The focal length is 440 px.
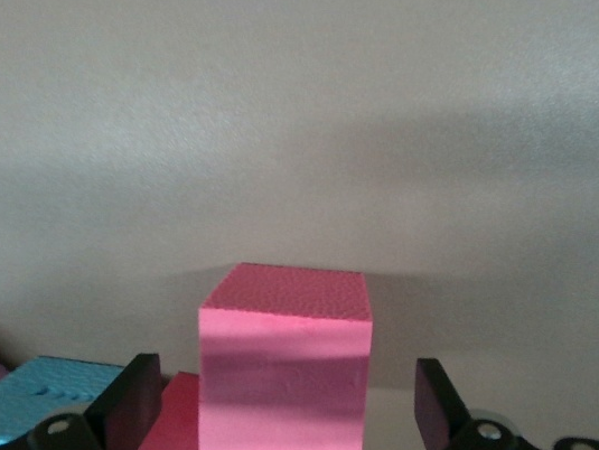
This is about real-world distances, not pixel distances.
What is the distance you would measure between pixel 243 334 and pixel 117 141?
11.3cm

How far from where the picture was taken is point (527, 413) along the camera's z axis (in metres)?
0.210

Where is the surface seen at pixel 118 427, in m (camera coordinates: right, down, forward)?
(-0.050, 0.056, 0.122)

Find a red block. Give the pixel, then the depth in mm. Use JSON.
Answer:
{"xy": [171, 448], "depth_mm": 175}

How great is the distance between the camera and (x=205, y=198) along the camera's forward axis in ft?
0.673

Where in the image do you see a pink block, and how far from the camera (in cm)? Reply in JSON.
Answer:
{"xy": [286, 362], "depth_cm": 15.3}

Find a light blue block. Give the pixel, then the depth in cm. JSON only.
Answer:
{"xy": [31, 386], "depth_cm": 20.6}

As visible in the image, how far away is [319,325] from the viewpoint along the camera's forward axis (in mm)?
150

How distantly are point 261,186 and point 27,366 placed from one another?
0.489ft

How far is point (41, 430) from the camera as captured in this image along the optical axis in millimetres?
106

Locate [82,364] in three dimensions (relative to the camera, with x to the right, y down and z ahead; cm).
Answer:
(-11.1, 7.1, 22.7)

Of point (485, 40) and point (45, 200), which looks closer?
point (485, 40)

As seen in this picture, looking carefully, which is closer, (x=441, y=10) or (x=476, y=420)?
(x=476, y=420)

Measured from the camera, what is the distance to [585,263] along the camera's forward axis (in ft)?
0.634

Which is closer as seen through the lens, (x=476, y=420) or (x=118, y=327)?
(x=476, y=420)

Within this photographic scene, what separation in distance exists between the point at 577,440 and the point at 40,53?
24.5 cm

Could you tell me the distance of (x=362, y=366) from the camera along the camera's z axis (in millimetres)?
150

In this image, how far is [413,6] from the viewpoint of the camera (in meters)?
0.180

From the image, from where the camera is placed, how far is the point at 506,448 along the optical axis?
98mm
